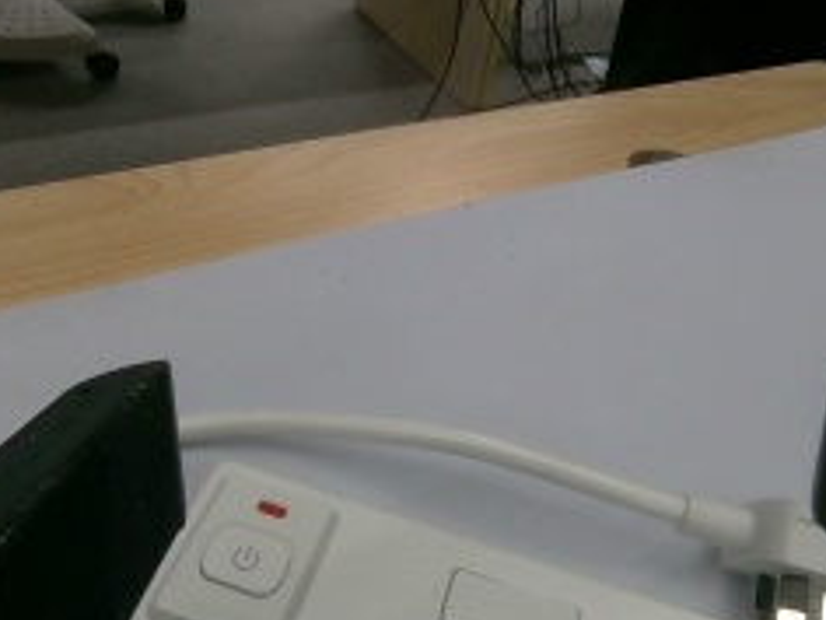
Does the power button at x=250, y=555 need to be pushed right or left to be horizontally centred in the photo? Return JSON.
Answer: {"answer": "right"}
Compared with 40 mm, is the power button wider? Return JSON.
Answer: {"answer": false}
